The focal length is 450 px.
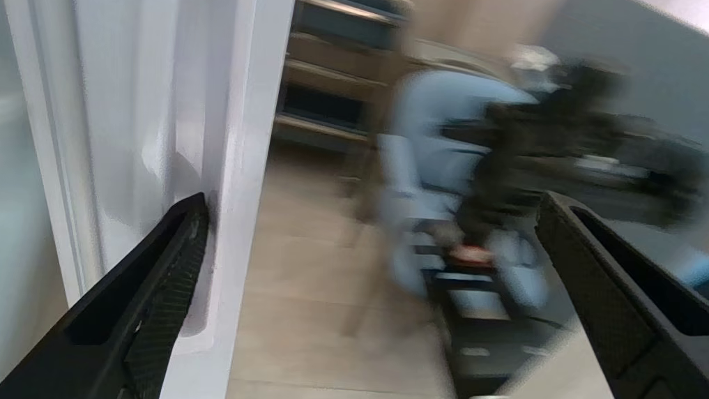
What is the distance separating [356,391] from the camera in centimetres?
142.5

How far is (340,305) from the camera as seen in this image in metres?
1.677

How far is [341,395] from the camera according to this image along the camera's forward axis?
4.588ft

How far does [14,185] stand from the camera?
334mm

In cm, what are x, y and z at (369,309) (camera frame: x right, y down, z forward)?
(5.4, 41.7, 171.2)

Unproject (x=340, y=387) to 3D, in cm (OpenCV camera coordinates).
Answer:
(-4.7, 60.0, 141.8)

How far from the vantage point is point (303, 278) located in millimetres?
1719

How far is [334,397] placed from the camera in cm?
138.2

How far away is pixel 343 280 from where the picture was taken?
178.3 centimetres

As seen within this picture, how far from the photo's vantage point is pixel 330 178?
225.5cm

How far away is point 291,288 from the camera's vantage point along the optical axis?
65.46 inches

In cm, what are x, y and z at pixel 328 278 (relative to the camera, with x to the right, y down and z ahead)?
(-10.5, 31.0, 176.4)

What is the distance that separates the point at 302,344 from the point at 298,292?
0.723 ft
